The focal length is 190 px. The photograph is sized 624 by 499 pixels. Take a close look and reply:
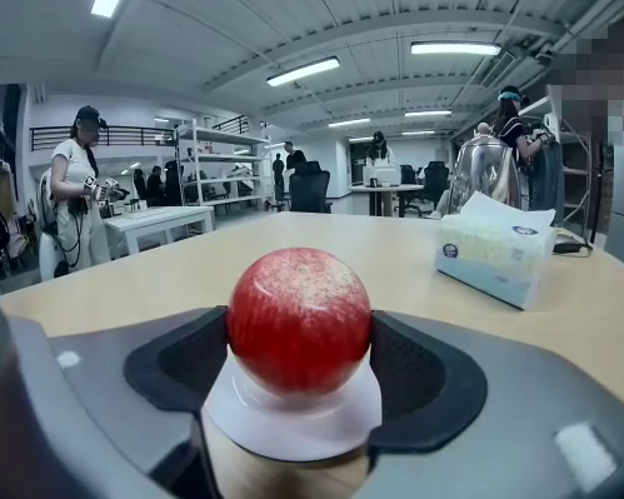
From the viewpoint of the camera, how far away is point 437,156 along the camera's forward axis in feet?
14.225

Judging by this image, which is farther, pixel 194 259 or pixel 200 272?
pixel 194 259

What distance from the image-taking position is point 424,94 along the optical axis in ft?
9.918

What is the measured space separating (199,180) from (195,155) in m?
0.381

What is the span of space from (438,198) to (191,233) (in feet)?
15.326

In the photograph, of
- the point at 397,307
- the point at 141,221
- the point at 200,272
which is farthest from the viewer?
the point at 141,221

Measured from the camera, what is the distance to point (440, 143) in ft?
13.677

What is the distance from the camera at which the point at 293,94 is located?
3216 mm

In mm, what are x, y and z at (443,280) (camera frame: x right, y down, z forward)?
(171, 45, 226)

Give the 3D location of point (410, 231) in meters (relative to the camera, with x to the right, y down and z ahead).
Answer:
(0.236, -0.037, 0.426)

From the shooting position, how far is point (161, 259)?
330 mm

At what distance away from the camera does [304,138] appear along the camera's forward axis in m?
4.737

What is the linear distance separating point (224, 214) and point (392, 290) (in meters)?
4.378

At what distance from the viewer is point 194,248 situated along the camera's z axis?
0.393 m

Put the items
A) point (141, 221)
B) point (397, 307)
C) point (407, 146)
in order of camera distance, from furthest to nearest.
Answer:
point (407, 146) → point (141, 221) → point (397, 307)

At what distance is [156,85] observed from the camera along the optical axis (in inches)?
68.52

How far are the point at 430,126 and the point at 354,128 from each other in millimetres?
2150

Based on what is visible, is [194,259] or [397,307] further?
[194,259]

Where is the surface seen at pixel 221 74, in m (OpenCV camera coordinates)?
(-1.477, -2.843, 2.107)

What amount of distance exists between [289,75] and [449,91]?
3.533 metres

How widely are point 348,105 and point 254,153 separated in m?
2.649

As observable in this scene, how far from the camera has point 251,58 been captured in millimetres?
1833

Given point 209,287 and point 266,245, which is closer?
point 209,287
